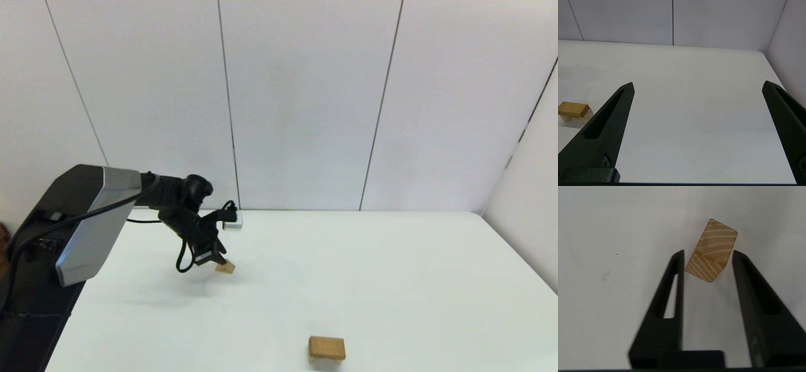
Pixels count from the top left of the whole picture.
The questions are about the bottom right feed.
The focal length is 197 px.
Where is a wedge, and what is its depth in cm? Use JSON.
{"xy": [712, 250], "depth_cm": 14.1}
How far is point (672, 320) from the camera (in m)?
0.079
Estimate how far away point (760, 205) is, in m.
0.148
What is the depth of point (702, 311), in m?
0.175
